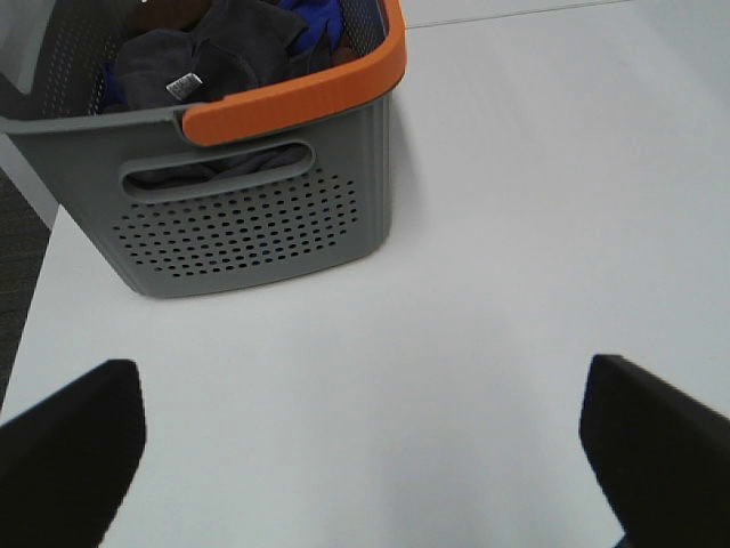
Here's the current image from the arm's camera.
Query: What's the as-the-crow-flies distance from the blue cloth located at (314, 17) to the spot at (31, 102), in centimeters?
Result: 29 centimeters.
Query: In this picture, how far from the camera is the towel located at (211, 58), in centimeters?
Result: 50 centimeters.
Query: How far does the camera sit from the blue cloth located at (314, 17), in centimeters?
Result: 57 centimeters.
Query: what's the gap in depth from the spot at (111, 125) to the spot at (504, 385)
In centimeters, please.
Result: 9 centimeters.
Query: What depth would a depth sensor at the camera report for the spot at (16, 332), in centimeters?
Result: 127 centimeters.
